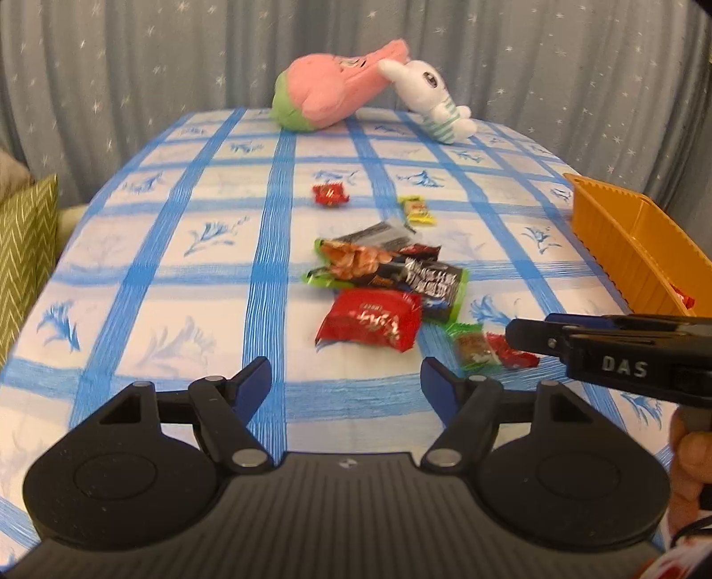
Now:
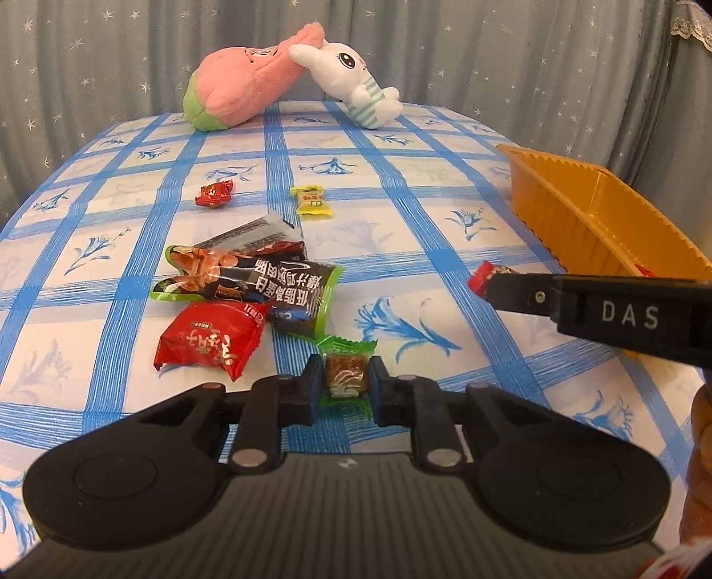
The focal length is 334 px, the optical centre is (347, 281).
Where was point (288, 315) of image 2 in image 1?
[429, 304]
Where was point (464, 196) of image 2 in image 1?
[534, 215]
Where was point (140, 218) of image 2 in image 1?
[256, 209]
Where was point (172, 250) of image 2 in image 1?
[322, 243]
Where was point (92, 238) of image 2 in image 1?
[207, 224]
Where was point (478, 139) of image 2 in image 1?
[537, 160]
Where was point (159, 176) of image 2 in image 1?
[263, 171]
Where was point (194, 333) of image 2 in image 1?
[365, 313]
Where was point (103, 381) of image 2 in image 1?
[258, 355]
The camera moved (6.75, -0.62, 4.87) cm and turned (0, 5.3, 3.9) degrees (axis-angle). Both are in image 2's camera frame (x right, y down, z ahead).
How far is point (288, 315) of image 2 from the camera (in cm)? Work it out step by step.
Same point in image 1: (429, 304)
Lens distortion: small
With the camera's turn undone = (429, 304) rotated by (0, -5.3, -3.9) degrees = (398, 299)
Parallax in x = 398 - 288 = 110 px
Pixels from centre = 398 - 347 = 51 px
Depth = (focal length * move right - pixels from centre * move ahead) / parallax = (334 * 6.75 - 51 * 4.87) / 110 = (2254.5 - 248.37) / 110 = 2006.13 / 110 = 18.2 cm
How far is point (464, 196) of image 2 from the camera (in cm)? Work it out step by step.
Same point in image 1: (534, 215)
Lens distortion: too large to triangulate
Estimated depth ≈ 34.0 cm
